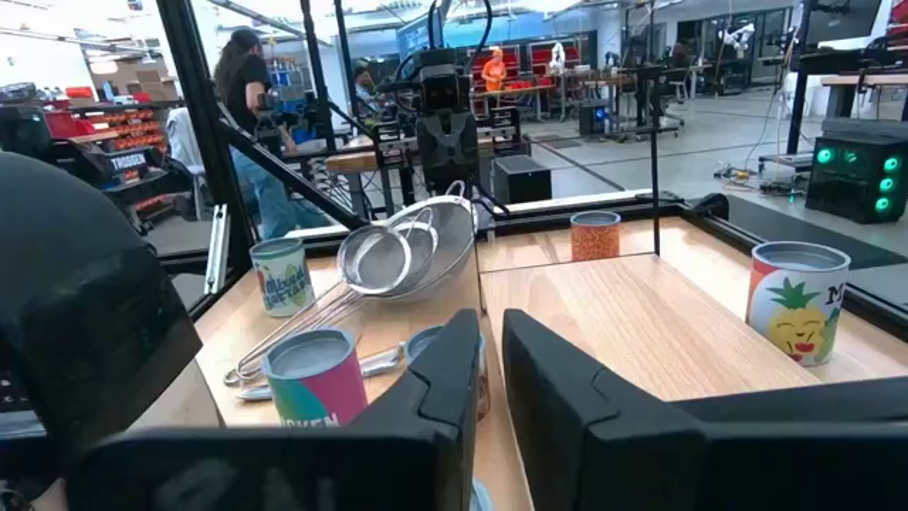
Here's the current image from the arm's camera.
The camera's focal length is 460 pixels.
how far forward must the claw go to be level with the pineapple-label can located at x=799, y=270 About 9.1in.
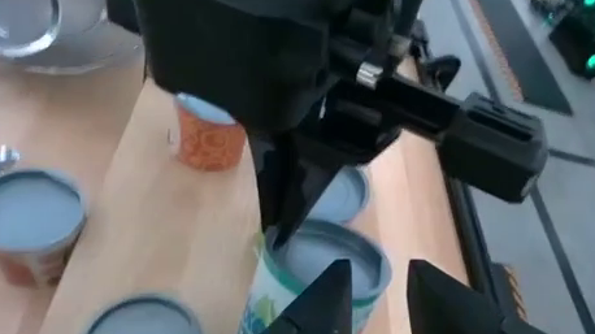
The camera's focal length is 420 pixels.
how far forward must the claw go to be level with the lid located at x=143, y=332 About 4.2in.
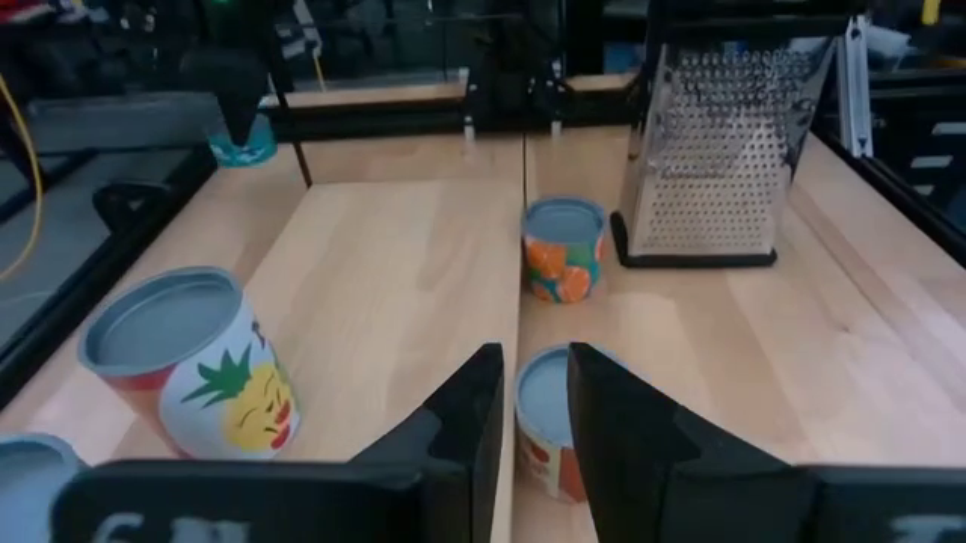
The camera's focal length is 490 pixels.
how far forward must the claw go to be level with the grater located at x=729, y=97 About 9.9in.
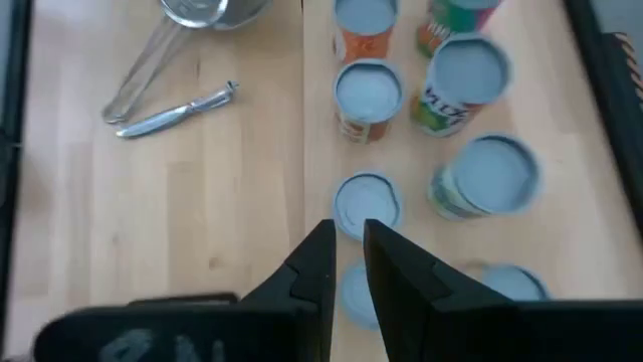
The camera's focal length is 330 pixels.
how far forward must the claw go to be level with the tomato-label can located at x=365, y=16 About 10.0in.
